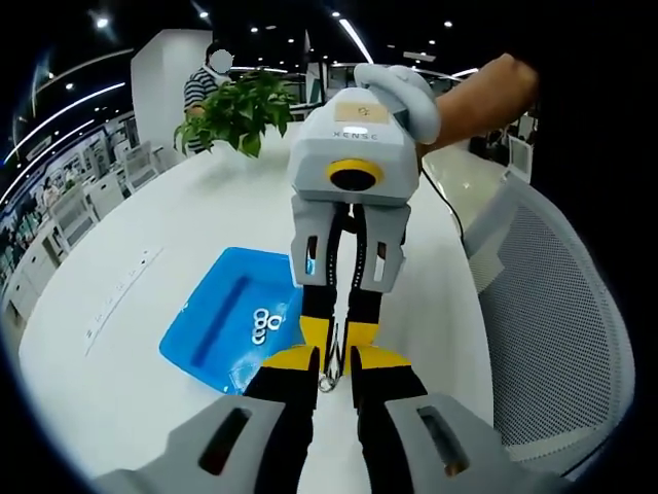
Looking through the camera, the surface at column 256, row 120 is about 19.7 inches away.
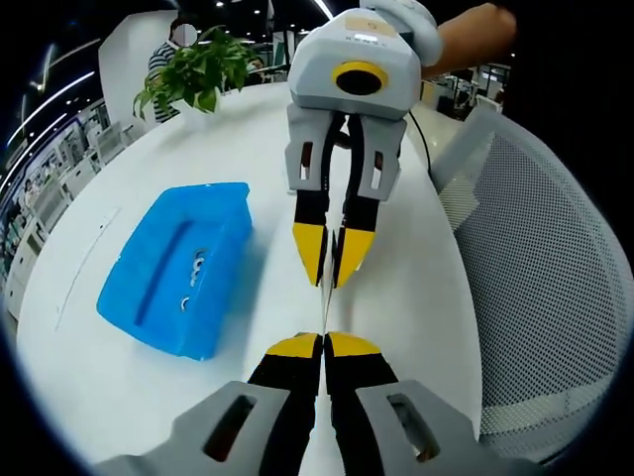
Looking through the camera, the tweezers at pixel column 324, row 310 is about 6.4 inches away.
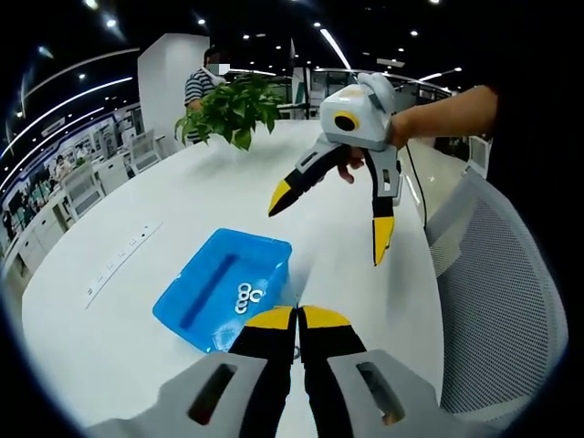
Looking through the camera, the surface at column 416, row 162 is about 118.6 inches away.
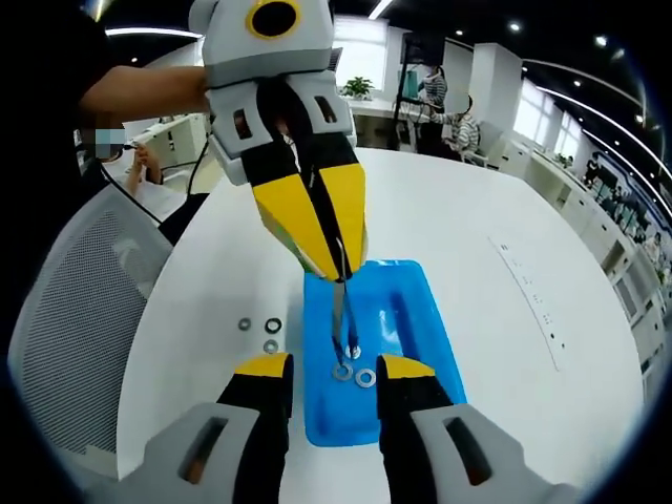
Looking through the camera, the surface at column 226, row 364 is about 7.3 inches away.
